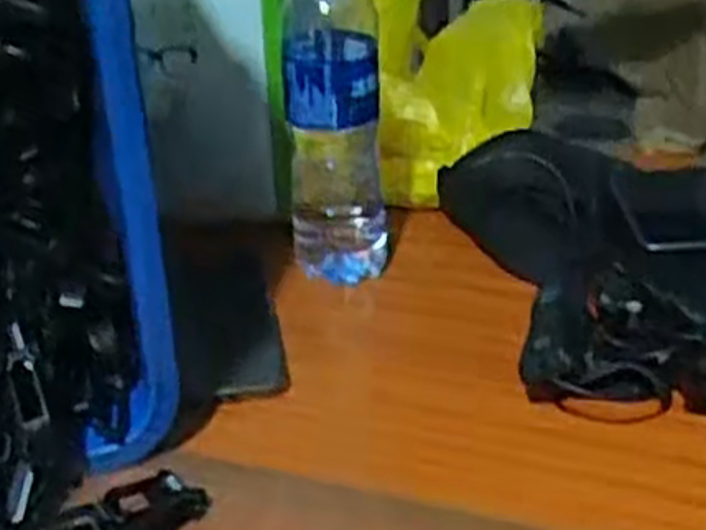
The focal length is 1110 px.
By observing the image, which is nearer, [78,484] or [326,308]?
[78,484]

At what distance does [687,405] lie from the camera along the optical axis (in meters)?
0.65

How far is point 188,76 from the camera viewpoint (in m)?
0.83

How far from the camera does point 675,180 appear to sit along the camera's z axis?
83.9cm

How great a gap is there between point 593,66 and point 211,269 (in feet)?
7.10

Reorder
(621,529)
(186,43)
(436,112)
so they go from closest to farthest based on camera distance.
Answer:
(621,529)
(186,43)
(436,112)

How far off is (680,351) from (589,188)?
0.21 meters

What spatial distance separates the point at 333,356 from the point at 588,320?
17.2 cm

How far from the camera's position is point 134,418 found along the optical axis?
60.5 cm

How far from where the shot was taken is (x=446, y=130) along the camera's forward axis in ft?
3.25

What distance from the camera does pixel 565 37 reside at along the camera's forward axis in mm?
2572

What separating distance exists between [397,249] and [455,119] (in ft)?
0.64

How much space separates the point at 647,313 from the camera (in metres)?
0.62

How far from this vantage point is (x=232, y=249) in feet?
2.82

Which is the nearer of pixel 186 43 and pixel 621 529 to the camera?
pixel 621 529

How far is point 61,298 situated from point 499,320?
0.30 m

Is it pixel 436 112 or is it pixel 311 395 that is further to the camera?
pixel 436 112

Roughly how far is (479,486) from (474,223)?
0.920 ft

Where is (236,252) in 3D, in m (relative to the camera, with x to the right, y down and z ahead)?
(-0.091, -0.010, 0.861)

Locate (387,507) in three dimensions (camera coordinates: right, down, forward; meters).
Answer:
(0.018, 0.127, 0.579)

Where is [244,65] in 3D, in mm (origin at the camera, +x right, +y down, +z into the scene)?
(-79, -146, 814)

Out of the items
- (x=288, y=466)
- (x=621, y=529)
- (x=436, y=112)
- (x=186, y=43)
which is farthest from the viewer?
(x=436, y=112)

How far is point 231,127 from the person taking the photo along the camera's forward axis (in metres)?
0.84
